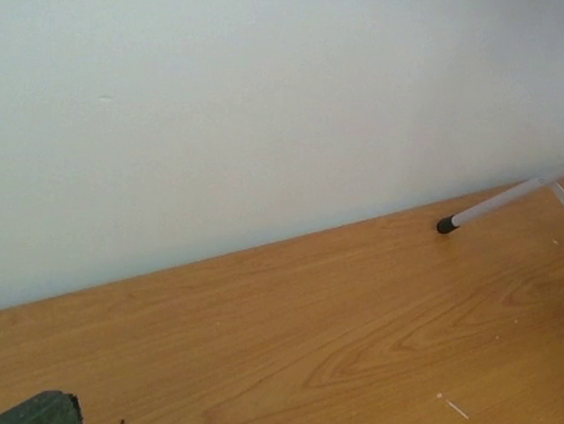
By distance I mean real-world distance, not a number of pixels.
The Euclidean distance from the spot at pixel (309, 163) to the spot at pixel (358, 257) measures 120mm.
The depth at the spot at pixel (358, 257) is 637mm.
Between the spot at pixel (319, 254) and the spot at pixel (38, 20), the one that comes first in depth is the spot at pixel (38, 20).
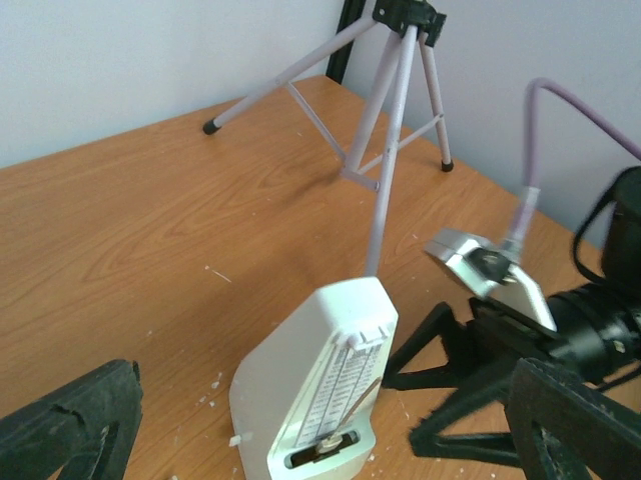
The Euclidean distance from the spot at pixel (483, 403) to the spot at pixel (412, 288) measures 266mm.
The depth at the spot at pixel (66, 415) is 69mm.
Between the spot at pixel (300, 202) and the spot at pixel (439, 196), the one that comes first in depth is the spot at pixel (300, 202).
